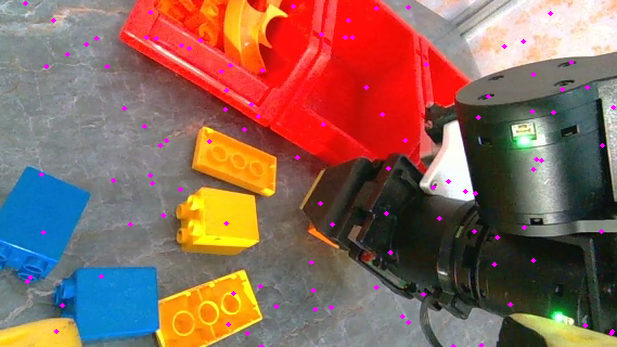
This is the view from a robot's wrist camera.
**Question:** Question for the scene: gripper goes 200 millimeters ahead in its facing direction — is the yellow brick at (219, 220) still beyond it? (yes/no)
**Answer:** No

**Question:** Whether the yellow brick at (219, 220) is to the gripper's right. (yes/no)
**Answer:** No

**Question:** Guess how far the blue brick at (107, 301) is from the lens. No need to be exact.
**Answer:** Somewhere near 199 millimeters.

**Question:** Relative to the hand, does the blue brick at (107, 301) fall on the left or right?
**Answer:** For the blue brick at (107, 301), it's left.

